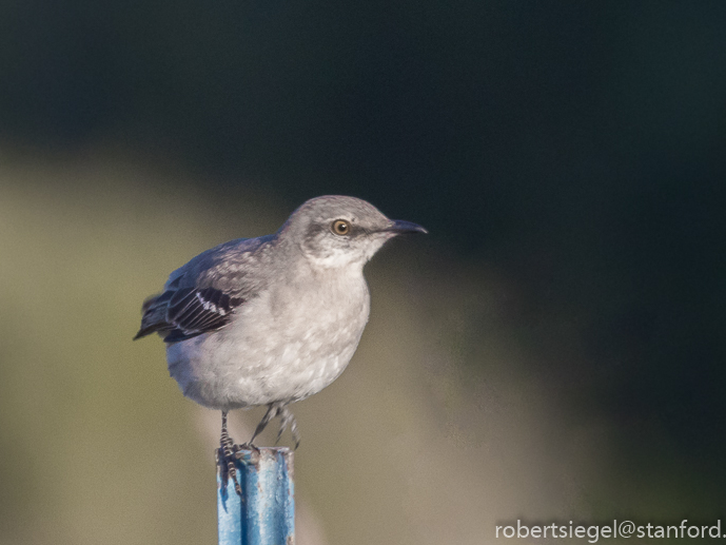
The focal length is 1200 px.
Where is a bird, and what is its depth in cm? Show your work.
Pixel: (271, 313)
Opposite edges: (184, 395), (376, 210)
Size in the image = sqrt((376 - 184)**2 + (395 - 210)**2) = 267 px
Actual size ~ 9.5 cm
Depth = focal length * actual size / size in the image = 1200 * 9.5 / 267 = 42.7 cm
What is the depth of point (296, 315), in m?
0.420
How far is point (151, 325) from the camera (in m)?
0.467
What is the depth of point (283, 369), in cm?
41.4
